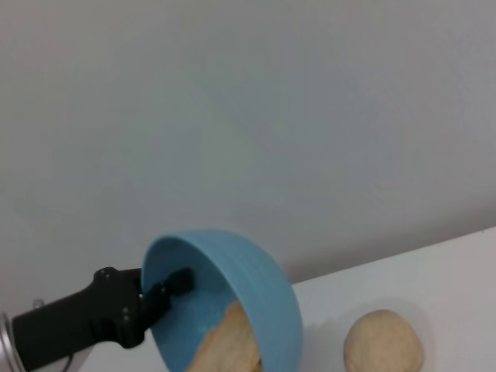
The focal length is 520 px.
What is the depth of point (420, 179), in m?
0.49
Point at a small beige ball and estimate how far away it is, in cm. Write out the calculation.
Pixel: (382, 347)
Endpoints: (344, 340), (420, 340)
Size in pixels = 420 - 344 = 76 px
Real size ~ 5.5 cm
Depth = focal length * real size / size in pixels = 520 * 5.5 / 76 = 37.6 cm
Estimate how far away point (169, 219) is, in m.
0.66
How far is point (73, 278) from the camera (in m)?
0.83
